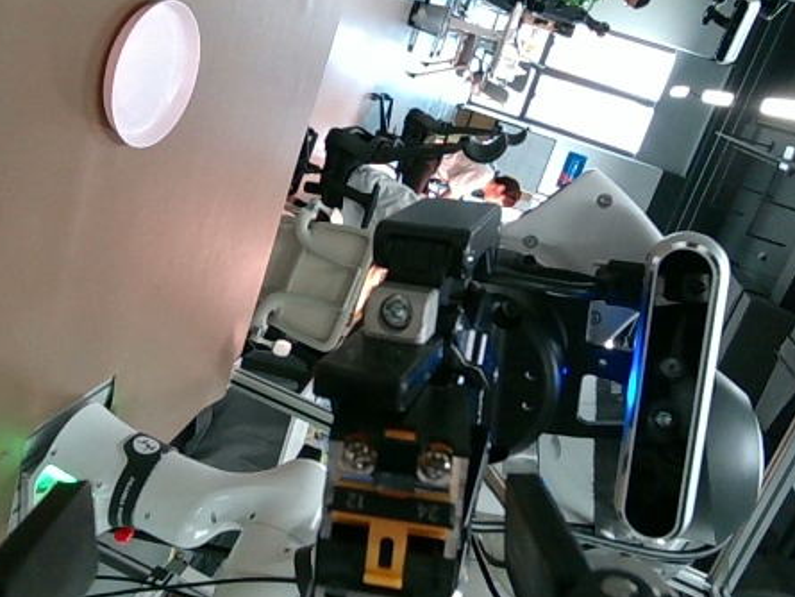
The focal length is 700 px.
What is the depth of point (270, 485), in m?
0.931
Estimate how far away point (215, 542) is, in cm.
100.6
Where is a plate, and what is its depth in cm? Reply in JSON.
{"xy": [154, 56], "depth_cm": 84.5}
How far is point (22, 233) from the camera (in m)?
0.741
